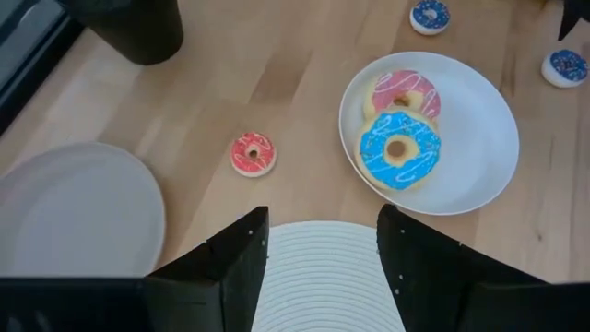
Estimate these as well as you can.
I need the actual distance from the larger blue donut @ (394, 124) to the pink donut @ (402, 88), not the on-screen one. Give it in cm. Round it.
7 cm
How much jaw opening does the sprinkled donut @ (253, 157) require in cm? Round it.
5 cm
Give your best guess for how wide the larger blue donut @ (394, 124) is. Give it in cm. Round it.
7 cm
